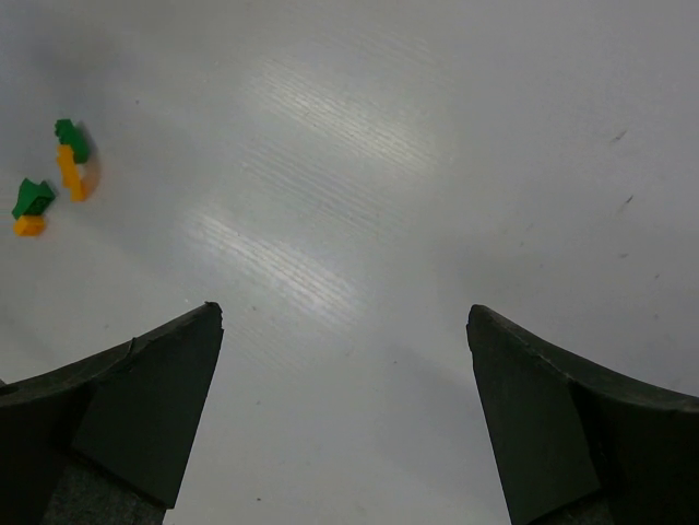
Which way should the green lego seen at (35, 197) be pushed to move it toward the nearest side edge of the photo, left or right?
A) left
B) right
A
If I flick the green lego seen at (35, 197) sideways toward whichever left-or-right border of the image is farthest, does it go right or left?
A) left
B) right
B
